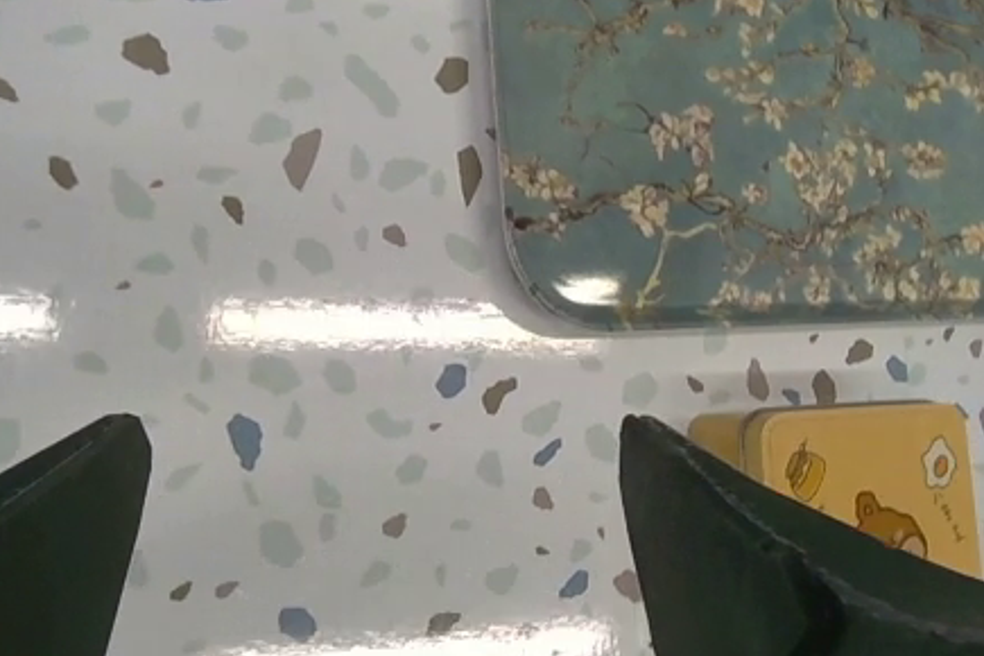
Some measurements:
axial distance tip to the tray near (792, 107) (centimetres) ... 28.1
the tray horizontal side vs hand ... right
